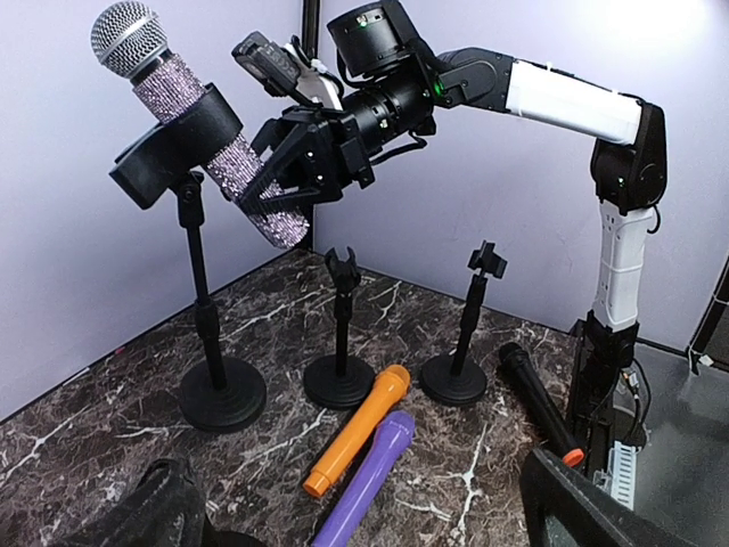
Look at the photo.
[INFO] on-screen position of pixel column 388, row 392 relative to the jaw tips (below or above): above
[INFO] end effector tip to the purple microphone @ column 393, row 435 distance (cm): 39.1
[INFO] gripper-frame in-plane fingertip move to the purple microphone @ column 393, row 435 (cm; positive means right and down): (4.3, 27.8)
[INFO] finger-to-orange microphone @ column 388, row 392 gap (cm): 44.9
